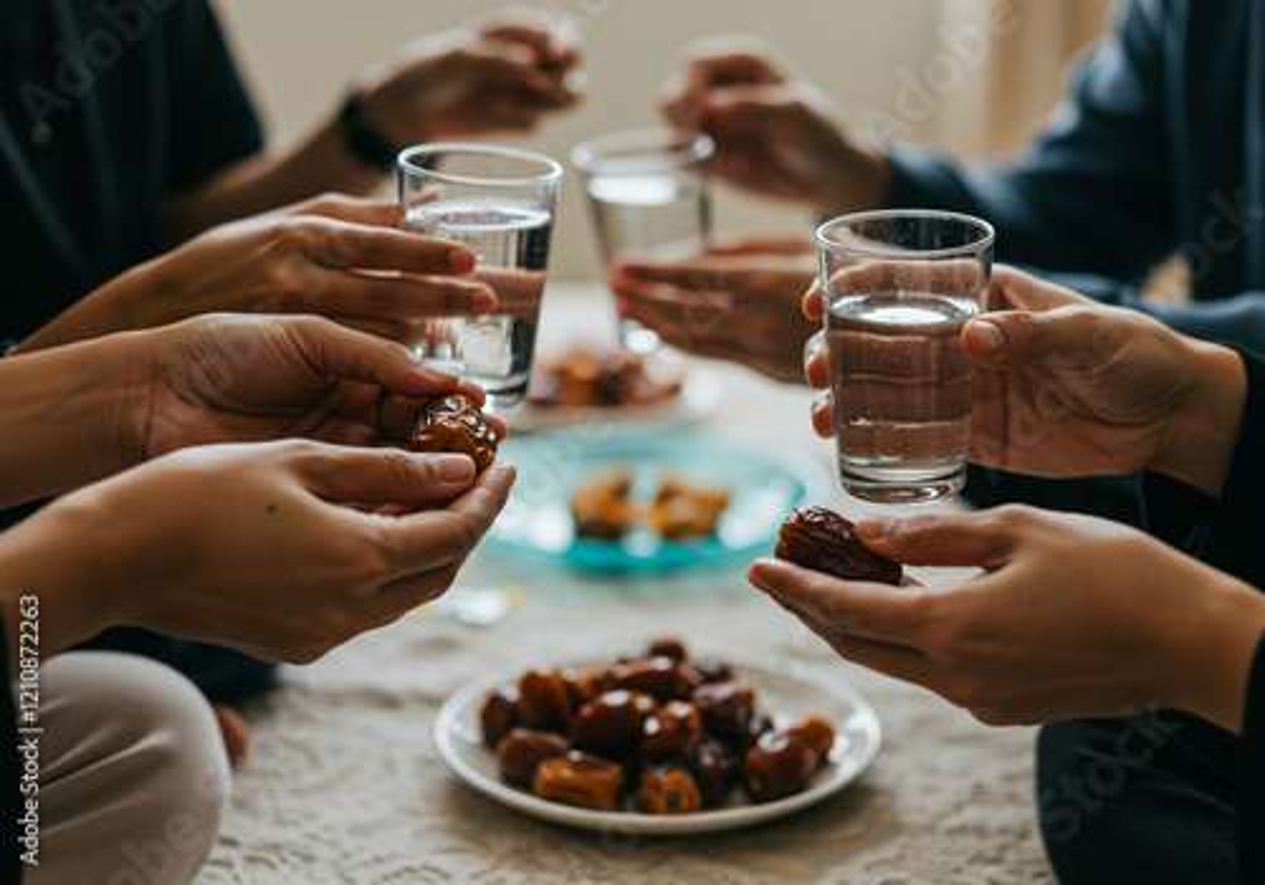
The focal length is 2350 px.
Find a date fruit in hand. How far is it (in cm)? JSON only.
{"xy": [833, 547], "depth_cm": 87.8}
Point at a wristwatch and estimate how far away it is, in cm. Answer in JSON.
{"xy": [365, 137], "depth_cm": 139.3}
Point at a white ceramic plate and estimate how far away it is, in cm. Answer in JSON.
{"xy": [740, 810], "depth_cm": 97.0}
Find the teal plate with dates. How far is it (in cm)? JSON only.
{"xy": [648, 466], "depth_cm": 136.3}
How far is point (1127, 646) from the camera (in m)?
0.825
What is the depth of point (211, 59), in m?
1.402
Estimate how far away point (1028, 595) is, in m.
0.826
